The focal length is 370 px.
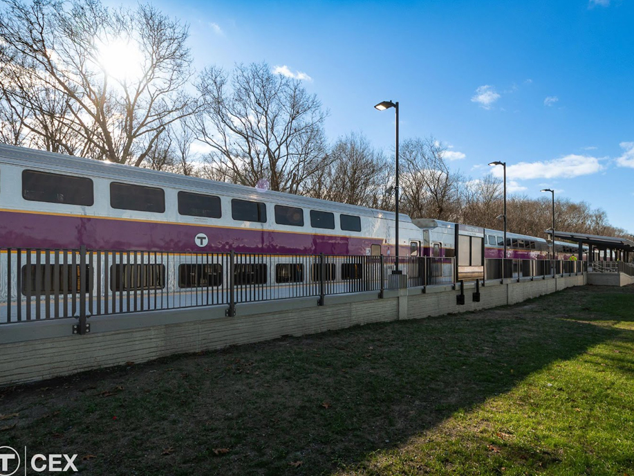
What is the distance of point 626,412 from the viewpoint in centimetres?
503

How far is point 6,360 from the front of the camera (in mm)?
5238

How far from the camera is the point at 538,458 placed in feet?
12.6

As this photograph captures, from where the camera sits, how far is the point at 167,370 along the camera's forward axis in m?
6.23

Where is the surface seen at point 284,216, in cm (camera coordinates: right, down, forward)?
(-112, -76, 1286)

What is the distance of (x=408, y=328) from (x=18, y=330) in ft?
29.9

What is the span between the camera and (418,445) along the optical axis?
13.5 feet

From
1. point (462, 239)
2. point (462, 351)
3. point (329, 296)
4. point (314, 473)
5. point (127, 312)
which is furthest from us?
point (462, 239)

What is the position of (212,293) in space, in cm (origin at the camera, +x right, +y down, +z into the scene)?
(-212, 112, 756)

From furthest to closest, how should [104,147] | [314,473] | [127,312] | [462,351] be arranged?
1. [104,147]
2. [462,351]
3. [127,312]
4. [314,473]

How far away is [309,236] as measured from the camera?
44.5ft

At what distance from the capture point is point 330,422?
465 cm

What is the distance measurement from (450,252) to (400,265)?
953 centimetres

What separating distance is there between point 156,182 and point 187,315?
4279 mm

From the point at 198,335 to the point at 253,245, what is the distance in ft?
15.5

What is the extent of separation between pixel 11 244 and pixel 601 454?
394 inches

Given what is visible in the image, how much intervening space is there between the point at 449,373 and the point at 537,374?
5.25 ft

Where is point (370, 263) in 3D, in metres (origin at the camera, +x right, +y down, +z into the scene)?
(1.66, 0.80, 11.34)

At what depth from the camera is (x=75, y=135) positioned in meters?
25.0

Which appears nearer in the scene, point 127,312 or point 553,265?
point 127,312

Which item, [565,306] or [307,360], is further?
[565,306]

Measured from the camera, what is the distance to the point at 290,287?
9.35 meters

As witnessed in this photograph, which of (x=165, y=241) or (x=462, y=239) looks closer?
(x=165, y=241)
